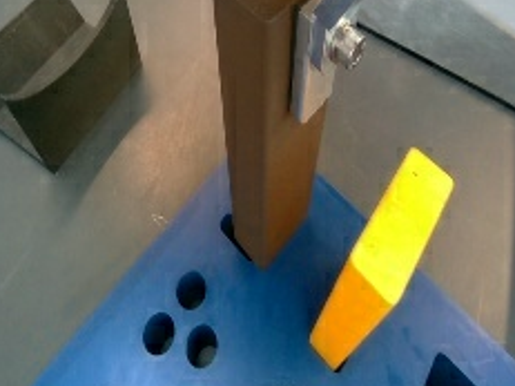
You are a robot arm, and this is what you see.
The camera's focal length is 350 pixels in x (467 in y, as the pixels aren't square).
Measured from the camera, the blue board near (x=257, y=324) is 21.4 cm away.
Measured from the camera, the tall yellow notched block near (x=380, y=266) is 12.8 cm away.
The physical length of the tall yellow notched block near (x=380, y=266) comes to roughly 10.7 cm.
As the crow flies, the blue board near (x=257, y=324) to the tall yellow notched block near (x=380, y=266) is 10.9 cm.
